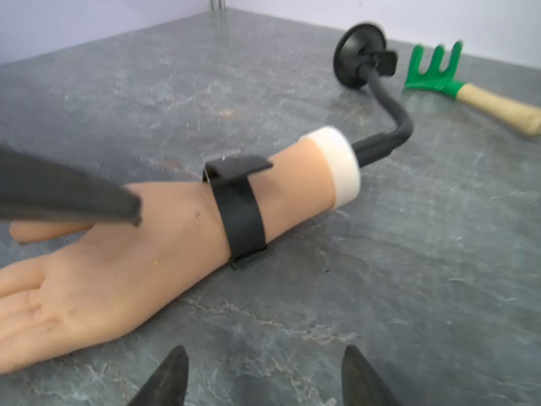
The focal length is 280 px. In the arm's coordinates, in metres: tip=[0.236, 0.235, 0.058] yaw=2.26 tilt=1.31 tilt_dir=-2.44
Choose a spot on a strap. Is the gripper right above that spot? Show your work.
Strap: pixel (233, 196)
Where the gripper would land: (268, 404)
Offset right in the image ≈ -0.017 m
Offset up in the image ≈ 0.076 m
Image right, in the arm's axes = (cos(yaw), sin(yaw)) = (cos(2.26), sin(2.26)) = (-0.636, 0.772)
Image up, in the arm's axes = (-sin(yaw), cos(yaw)) = (-0.772, -0.636)
Move = offset right × image right + offset up × image up = -0.017 × (-0.636, 0.772) + 0.076 × (-0.772, -0.636) = (-0.048, -0.061) m
Goal = tip + move = (0.236, 0.235) + (-0.048, -0.061) = (0.188, 0.174) m
Length of the move = √((-0.048)² + (-0.061)²) = 0.078 m
Lined up (within 0.02 m)? 0.078 ≥ 0.02, so no
